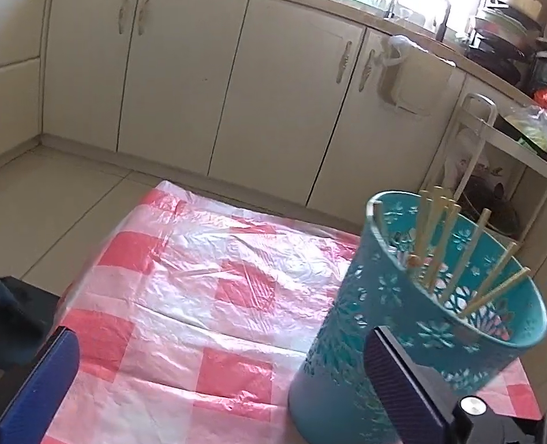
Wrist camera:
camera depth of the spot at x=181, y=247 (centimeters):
34.9
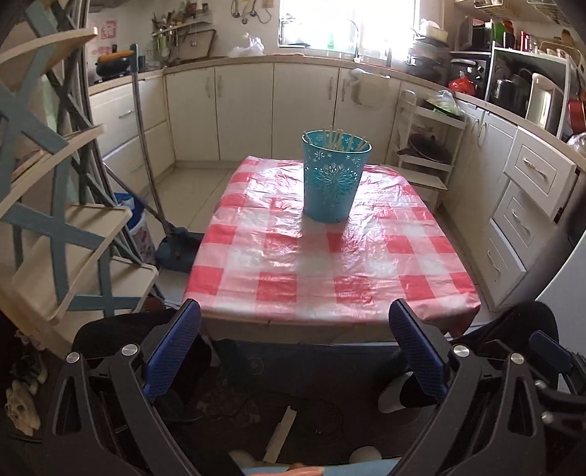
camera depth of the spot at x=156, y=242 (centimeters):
98.8
